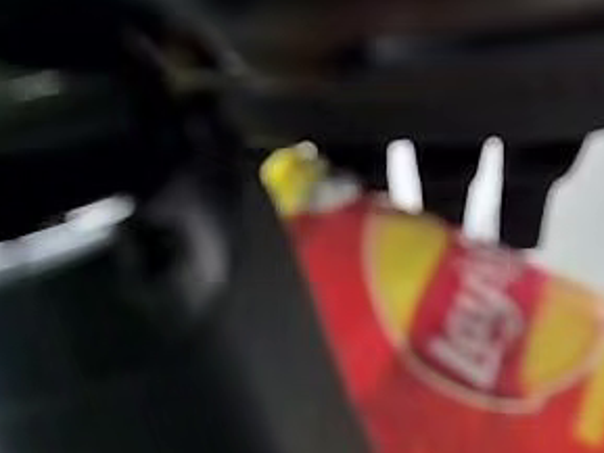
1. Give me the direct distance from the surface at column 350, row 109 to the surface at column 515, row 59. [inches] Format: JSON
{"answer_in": 0.7}
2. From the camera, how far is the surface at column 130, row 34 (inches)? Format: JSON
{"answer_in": 2.3}
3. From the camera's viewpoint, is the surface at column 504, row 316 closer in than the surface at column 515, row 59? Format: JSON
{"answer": false}
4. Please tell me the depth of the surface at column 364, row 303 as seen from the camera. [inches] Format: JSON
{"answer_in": 3.9}
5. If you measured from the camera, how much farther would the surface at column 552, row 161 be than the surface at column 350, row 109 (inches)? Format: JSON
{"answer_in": 1.4}
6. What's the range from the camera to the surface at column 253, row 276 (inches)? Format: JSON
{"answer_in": 2.5}
